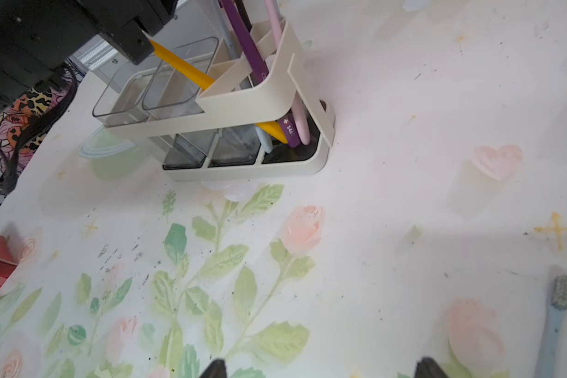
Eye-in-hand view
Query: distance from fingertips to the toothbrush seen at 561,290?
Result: approx 7.4 inches
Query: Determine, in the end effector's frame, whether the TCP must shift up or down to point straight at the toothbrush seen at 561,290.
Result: down
